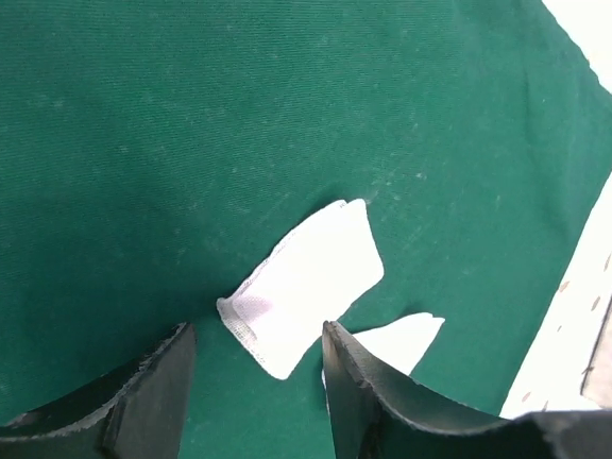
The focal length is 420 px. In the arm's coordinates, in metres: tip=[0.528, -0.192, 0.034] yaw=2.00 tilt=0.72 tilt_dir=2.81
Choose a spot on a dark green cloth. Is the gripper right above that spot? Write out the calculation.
Dark green cloth: pixel (132, 149)
Spot straight below the gripper: (245, 315)
Gap right in the picture ≈ -0.035 m
Gap up in the picture ≈ 0.062 m
Picture right, in the arm's axes = (cos(yaw), sin(yaw)) = (cos(2.00), sin(2.00)) = (-0.416, 0.909)
Picture up, in the arm's axes = (-sin(yaw), cos(yaw)) = (-0.909, -0.416)
Move = gap right × picture right + gap up × picture up = -0.035 × (-0.416, 0.909) + 0.062 × (-0.909, -0.416) = (-0.042, -0.058) m
Target = tip + move = (0.528, -0.192) + (-0.042, -0.058) = (0.486, -0.250) m
Distance to move = √((-0.042)² + (-0.058)²) = 0.072 m
Lined up (within 0.02 m)? 0.072 ≥ 0.02, so no
